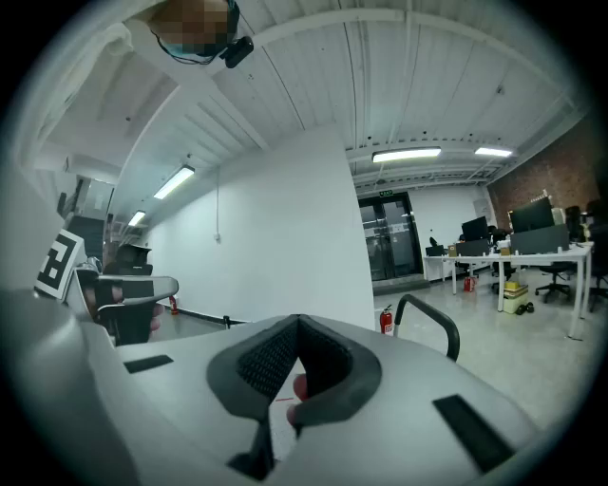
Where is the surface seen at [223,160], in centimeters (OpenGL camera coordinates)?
(-126.6, 134.0, -192.3)

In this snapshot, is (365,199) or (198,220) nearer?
(198,220)

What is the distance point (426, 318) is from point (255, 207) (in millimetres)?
2752

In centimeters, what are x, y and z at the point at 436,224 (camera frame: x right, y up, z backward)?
(353.3, 54.8, -299.4)

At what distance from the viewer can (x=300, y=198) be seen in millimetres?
1530

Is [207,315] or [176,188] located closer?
[207,315]

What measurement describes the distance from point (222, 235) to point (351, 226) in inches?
64.24

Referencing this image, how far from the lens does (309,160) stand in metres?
1.540

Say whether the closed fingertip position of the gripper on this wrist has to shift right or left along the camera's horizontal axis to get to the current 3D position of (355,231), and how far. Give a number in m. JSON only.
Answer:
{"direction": "right", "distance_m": 0.521}

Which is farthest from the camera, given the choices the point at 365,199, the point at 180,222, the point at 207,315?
the point at 365,199

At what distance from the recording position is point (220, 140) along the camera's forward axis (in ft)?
4.982

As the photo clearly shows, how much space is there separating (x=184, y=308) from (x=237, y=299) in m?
1.394

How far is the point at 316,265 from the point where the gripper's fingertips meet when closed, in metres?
1.349

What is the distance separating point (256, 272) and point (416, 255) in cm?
387.1

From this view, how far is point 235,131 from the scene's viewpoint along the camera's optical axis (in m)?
1.453

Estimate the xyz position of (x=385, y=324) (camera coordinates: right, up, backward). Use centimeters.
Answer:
(84.6, -82.0, -126.2)

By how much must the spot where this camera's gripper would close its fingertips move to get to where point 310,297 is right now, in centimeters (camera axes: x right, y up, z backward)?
(7.7, -49.1, -132.9)

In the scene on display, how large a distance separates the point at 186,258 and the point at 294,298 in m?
1.996

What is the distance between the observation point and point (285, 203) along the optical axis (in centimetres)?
157.6

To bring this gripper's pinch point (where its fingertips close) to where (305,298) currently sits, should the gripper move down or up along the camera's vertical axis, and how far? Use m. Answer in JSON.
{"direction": "down", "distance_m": 0.506}

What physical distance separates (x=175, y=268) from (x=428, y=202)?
19.911 ft

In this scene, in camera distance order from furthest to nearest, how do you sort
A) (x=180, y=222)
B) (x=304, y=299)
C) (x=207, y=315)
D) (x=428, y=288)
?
(x=428, y=288) → (x=180, y=222) → (x=207, y=315) → (x=304, y=299)

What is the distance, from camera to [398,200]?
11.166 feet

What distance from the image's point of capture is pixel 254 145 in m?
1.773

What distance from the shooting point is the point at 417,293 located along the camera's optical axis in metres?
2.551

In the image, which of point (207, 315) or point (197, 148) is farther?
point (207, 315)

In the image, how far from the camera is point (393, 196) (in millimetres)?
3442
